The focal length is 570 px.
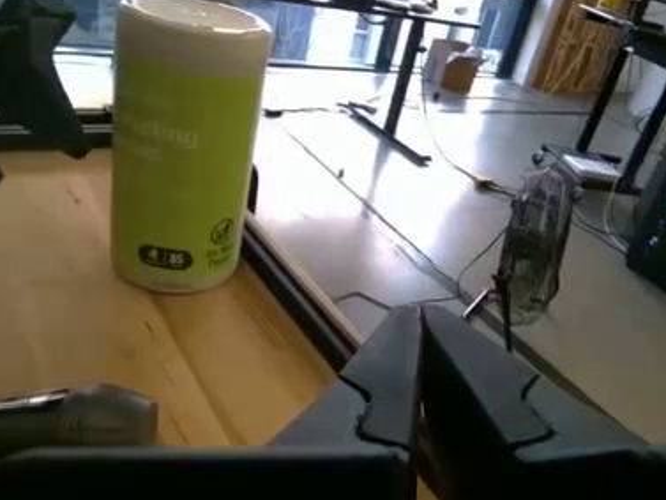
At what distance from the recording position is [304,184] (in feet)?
8.634

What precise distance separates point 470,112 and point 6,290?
4.176 metres

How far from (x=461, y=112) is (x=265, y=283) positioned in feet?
12.957

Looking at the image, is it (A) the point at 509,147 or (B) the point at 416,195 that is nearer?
(B) the point at 416,195

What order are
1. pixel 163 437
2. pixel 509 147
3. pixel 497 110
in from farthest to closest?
pixel 497 110 > pixel 509 147 > pixel 163 437

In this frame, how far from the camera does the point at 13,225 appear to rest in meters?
0.508

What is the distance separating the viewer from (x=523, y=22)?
4980 millimetres

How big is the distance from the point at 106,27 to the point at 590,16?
9.010ft

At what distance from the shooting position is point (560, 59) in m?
4.990

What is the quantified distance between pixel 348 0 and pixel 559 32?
126.07 inches

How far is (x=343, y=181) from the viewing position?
2757 mm

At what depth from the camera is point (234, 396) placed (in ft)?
1.292

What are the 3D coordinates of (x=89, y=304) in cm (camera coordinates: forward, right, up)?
(44.3, -18.2, -4.1)

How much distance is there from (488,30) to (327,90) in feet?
6.479

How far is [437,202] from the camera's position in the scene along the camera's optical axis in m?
2.760

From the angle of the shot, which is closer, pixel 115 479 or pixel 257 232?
pixel 115 479

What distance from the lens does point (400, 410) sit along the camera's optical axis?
0.215 feet

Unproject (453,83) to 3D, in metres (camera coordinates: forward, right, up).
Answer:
(4.247, 0.918, 1.266)

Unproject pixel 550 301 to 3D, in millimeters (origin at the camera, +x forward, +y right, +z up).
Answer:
(2034, 791, -185)

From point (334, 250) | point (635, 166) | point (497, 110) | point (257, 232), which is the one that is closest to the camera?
point (257, 232)

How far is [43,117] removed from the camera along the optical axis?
320 millimetres

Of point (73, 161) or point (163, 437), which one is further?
point (73, 161)

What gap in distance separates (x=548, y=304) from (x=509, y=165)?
4.833ft
